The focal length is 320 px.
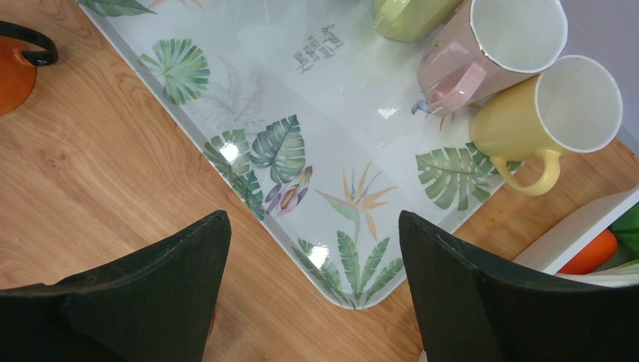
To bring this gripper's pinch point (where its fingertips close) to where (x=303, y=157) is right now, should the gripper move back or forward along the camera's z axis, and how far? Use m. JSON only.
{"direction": "forward", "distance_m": 0.179}

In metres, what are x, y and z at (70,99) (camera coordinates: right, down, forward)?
(-0.241, -0.078, 0.314)

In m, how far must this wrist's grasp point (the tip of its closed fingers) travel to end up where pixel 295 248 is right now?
0.173

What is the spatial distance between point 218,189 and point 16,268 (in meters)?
0.194

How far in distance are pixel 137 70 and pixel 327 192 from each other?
0.717ft

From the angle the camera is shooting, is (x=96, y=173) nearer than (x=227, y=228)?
No

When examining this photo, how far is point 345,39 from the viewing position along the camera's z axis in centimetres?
34.5

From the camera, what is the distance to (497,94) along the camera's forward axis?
305 millimetres

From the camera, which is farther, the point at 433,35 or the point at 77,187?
the point at 433,35

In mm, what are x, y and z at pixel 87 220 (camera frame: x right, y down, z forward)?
(-218, 39, 305)

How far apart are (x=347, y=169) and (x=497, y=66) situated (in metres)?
0.158

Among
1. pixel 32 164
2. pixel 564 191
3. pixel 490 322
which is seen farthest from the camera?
pixel 564 191

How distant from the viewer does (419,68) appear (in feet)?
1.106

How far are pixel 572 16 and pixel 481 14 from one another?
0.166 m

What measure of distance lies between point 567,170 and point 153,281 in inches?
17.29

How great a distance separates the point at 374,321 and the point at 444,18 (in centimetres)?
30.3

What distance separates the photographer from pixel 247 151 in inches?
12.70

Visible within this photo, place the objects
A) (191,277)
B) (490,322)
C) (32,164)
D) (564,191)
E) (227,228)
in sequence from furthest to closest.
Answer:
(564,191), (32,164), (227,228), (191,277), (490,322)

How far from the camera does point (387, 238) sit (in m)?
0.332

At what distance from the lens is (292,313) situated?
0.318 meters

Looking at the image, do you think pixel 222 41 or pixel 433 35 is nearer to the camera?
pixel 222 41

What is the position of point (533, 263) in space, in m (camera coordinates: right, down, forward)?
(0.199, 0.077, 0.293)

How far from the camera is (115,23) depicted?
0.323 metres

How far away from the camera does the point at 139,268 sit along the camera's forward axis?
3.17 inches

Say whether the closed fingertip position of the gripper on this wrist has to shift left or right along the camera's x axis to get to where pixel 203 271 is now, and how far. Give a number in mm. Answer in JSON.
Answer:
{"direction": "left", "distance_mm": 34}

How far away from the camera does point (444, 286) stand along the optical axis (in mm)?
97

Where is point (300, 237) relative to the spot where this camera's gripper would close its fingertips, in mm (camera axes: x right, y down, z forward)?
(-10, 40, 172)
